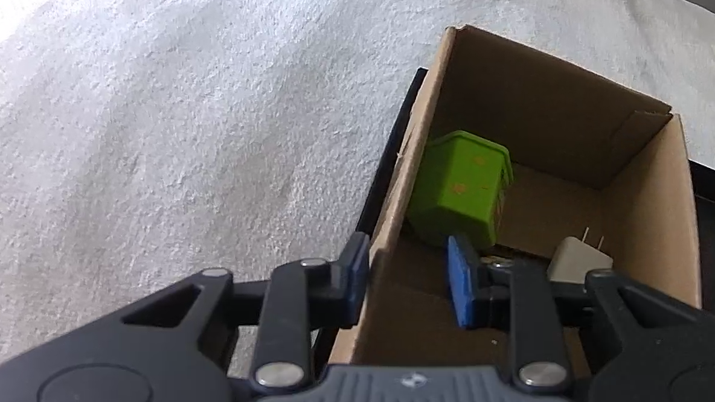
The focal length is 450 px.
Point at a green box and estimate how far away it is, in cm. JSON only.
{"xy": [461, 195], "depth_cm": 23.2}
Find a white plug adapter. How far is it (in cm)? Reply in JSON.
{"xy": [578, 259], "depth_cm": 25.3}
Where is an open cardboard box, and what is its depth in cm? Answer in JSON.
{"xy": [681, 216], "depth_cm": 21.0}
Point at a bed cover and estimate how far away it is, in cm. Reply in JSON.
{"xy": [177, 66], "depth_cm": 33.2}
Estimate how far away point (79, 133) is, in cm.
27.2
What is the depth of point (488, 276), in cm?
10.6
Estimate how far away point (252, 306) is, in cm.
9.2
